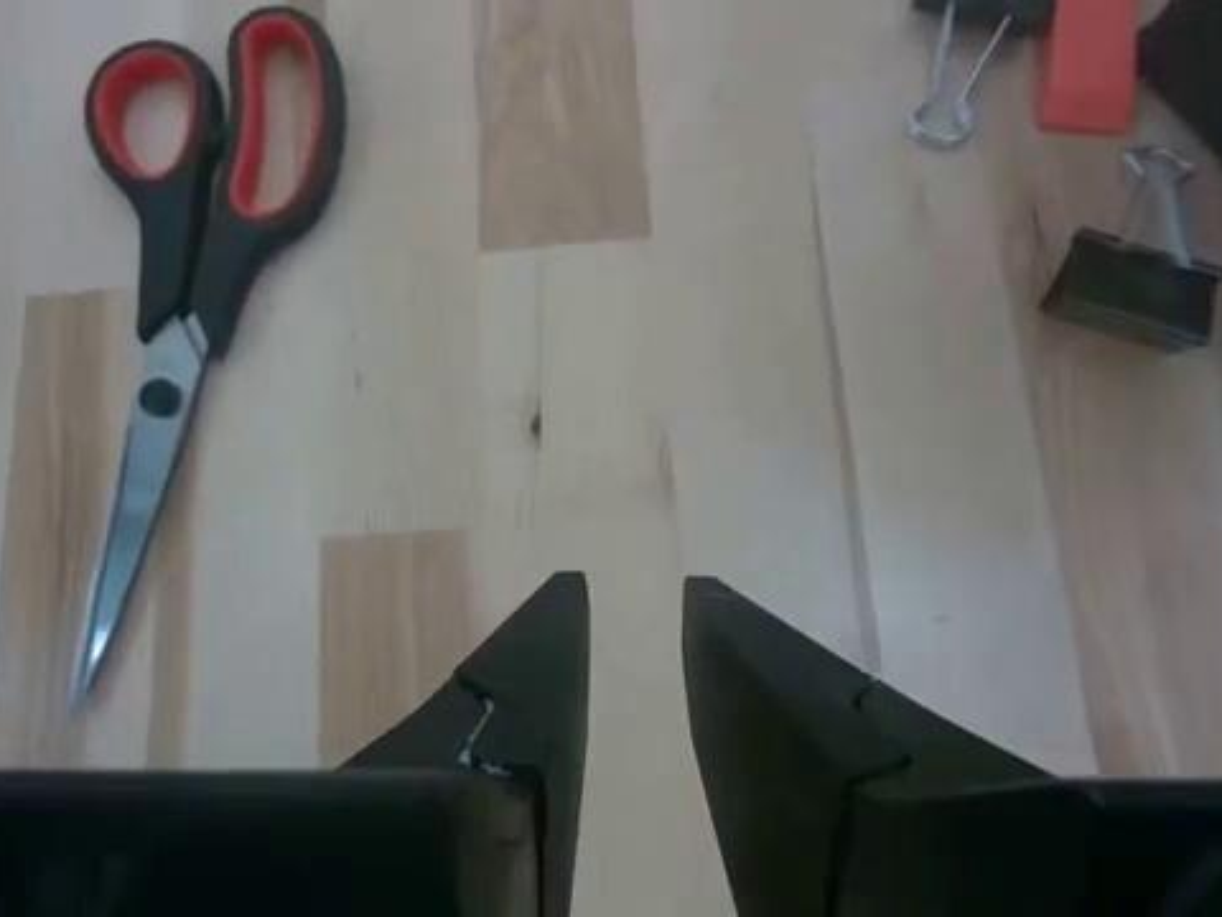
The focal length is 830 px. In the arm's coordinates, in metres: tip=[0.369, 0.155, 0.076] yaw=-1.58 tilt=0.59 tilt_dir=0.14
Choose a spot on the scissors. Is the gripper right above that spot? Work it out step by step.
Scissors: pixel (212, 233)
Where the gripper would land: (640, 624)
Offset right in the image ≈ -0.111 m
Offset up in the image ≈ 0.102 m
Image right, in the arm's axes = (cos(yaw), sin(yaw)) = (cos(-1.58), sin(-1.58)) = (-0.009, -1.000)
Image up, in the arm's axes = (-sin(yaw), cos(yaw)) = (1.000, -0.009)
Move = offset right × image right + offset up × image up = -0.111 × (-0.009, -1.000) + 0.102 × (1.000, -0.009) = (0.103, 0.110) m
New position = tip + move = (0.369, 0.155) + (0.103, 0.110) = (0.472, 0.265) m
Length of the move = √(0.103² + 0.110²) = 0.151 m
Lined up (within 0.02 m)? 0.151 ≥ 0.02, so no
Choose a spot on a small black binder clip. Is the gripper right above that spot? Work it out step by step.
Small black binder clip: pixel (1134, 291)
Where the gripper would land: (640, 624)
Offset right in the image ≈ 0.116 m
Offset up in the image ≈ 0.075 m
Image right, in the arm's axes = (cos(yaw), sin(yaw)) = (cos(-1.58), sin(-1.58)) = (-0.009, -1.000)
Image up, in the arm's axes = (-sin(yaw), cos(yaw)) = (1.000, -0.009)
Move = offset right × image right + offset up × image up = 0.116 × (-0.009, -1.000) + 0.075 × (1.000, -0.009) = (0.074, -0.117) m
New position = tip + move = (0.369, 0.155) + (0.074, -0.117) = (0.443, 0.038) m
Length of the move = √(0.074² + (-0.117)²) = 0.138 m
Lined up (within 0.02 m)? 0.138 ≥ 0.02, so no
